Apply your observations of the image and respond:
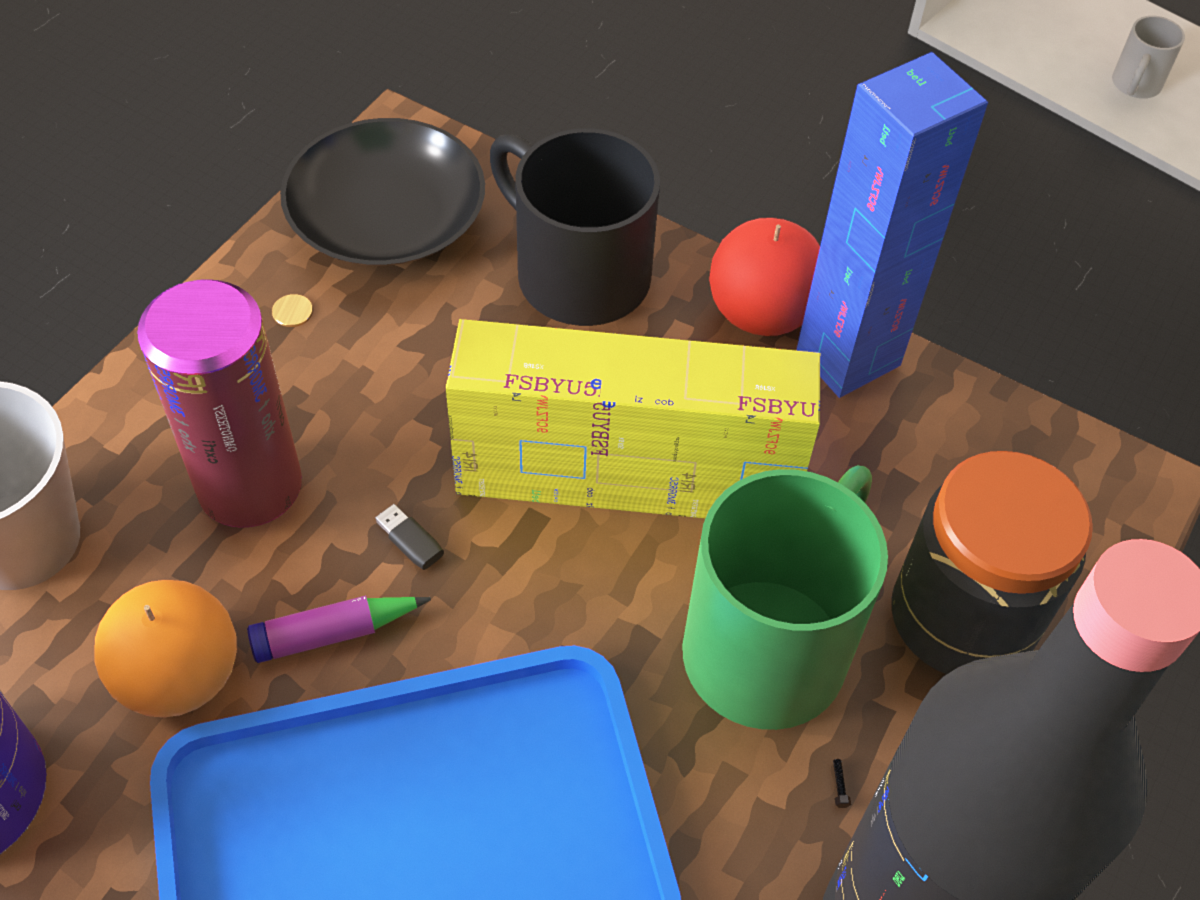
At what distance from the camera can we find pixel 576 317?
79.3cm

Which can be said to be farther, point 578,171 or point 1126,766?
point 578,171

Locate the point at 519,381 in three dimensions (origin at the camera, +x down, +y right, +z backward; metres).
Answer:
(-0.032, -0.037, -0.660)

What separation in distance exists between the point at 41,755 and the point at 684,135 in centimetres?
136.0

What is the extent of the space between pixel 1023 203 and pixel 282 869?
142.7 centimetres

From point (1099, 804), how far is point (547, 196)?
489 millimetres

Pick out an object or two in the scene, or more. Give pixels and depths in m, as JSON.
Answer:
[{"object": "coin", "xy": [292, 310], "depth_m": 0.795}, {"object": "bolt", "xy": [840, 786], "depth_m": 0.645}]

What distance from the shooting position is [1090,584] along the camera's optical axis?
0.369 metres

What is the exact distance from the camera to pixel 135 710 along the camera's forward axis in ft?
2.078

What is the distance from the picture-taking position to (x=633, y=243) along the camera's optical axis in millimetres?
756

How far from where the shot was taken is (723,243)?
774 mm

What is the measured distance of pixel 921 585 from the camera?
25.50 inches

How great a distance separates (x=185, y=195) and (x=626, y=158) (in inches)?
43.50

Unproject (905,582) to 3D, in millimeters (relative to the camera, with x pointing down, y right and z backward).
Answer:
(62, 143, -669)

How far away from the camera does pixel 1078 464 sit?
2.477 ft

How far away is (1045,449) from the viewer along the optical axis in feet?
2.493

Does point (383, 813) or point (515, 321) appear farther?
point (515, 321)

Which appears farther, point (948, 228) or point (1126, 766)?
point (948, 228)
